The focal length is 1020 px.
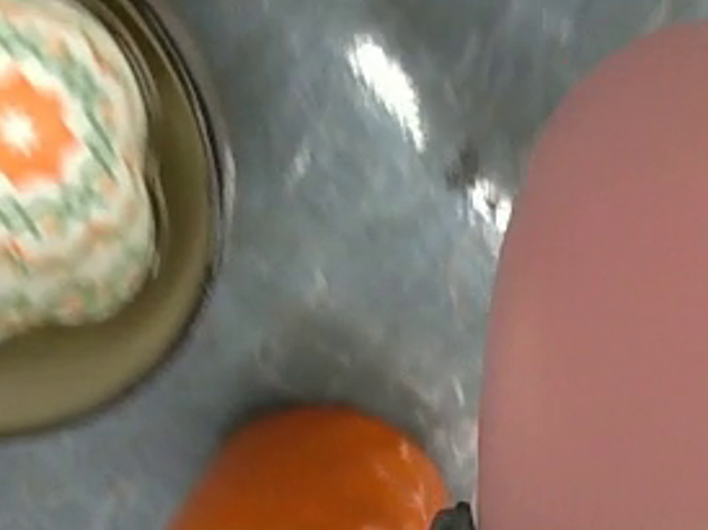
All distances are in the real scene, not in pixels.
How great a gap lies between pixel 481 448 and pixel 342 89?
0.176 metres

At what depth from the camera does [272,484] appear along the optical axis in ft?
0.891

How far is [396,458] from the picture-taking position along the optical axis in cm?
30.1

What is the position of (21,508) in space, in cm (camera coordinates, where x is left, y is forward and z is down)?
(10.7, 34.7, 8.0)

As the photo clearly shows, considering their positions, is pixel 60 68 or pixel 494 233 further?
pixel 494 233

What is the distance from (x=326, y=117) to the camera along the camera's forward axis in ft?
0.964

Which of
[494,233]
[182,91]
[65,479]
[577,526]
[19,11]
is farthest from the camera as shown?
[65,479]

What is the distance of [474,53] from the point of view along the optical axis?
283 mm

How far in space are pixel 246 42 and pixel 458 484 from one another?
14.8cm

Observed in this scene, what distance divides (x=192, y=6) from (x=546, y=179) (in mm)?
164

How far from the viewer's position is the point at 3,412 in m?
0.263

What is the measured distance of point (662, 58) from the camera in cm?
15.3

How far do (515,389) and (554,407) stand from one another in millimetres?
11

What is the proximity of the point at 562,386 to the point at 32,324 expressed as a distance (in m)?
0.190

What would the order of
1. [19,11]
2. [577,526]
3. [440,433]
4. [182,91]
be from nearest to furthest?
[577,526]
[182,91]
[19,11]
[440,433]

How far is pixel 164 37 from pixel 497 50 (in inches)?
3.73

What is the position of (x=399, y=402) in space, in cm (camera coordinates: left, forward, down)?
(-1.5, 31.9, 4.3)

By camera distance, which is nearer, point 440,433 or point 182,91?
point 182,91

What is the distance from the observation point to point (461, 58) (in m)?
0.284

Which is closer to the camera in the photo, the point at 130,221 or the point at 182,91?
the point at 182,91

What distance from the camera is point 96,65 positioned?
27.5cm

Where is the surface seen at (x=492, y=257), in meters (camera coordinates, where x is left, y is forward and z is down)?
(-0.041, 0.301, -0.002)

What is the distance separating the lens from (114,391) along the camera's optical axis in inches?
10.12
